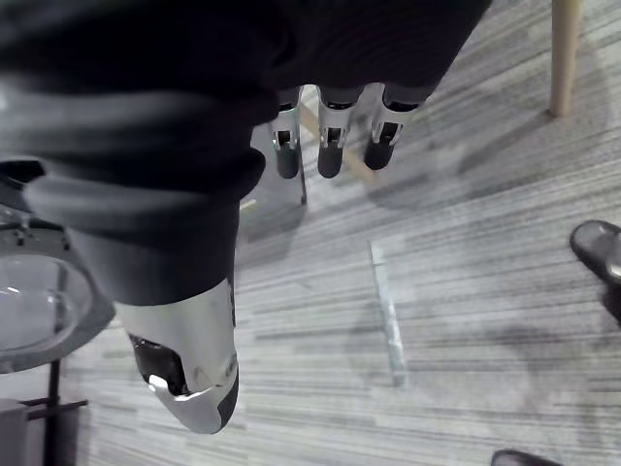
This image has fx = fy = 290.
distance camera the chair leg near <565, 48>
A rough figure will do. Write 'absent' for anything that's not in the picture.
35 centimetres
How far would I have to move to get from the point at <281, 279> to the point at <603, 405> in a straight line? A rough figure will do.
67 centimetres
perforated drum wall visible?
no
